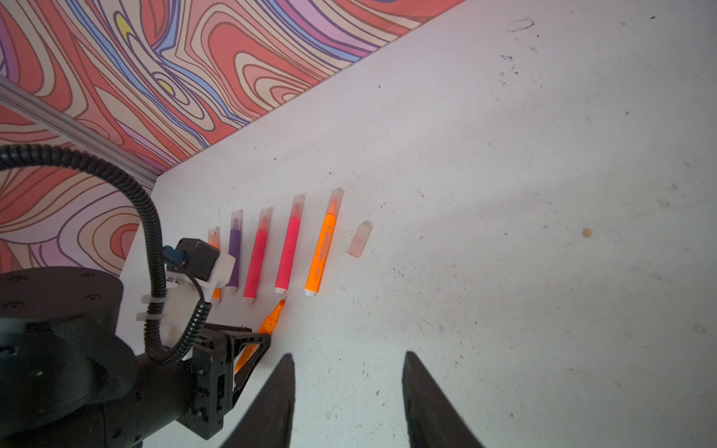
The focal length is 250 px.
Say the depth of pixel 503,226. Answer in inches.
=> 9.3 in or so.
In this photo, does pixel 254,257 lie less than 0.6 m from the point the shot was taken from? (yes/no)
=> Yes.
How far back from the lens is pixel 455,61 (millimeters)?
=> It's about 349 mm away.
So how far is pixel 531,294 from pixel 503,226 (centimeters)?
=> Around 6.0 cm, point to point.
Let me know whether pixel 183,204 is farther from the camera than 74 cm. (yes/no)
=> No.
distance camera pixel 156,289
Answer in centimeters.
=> Estimated at 18.3 cm.
